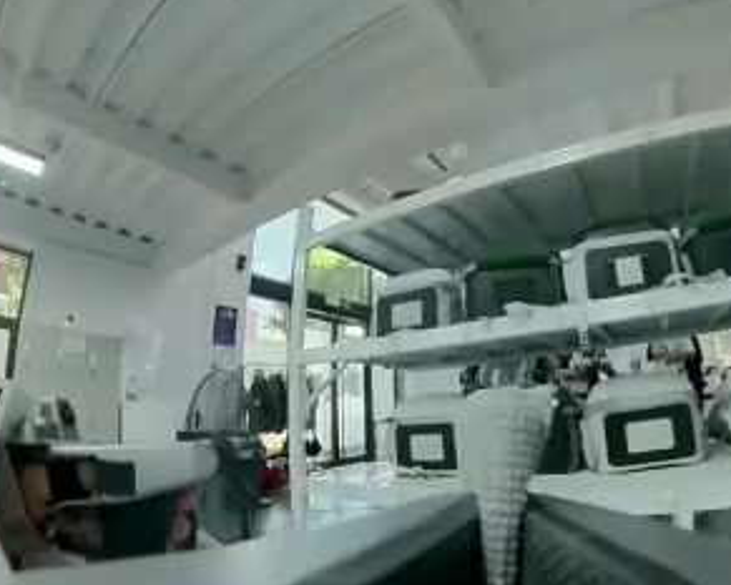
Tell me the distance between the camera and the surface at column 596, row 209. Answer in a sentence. The surface at column 596, row 209 has a depth from the camera of 1.09 m.
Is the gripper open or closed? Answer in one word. Open
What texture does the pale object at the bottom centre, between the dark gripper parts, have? a bumpy grid texture
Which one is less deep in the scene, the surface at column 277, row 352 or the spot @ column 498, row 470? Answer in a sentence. Between the spot @ column 498, row 470 and the surface at column 277, row 352, the nearer to the camera turns out to be the spot @ column 498, row 470.
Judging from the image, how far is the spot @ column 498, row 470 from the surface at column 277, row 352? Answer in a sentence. distance from the spot @ column 498, row 470 to the surface at column 277, row 352 is roughly 5.39 m
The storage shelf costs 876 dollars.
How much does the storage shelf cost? 876 dollars
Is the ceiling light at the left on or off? on
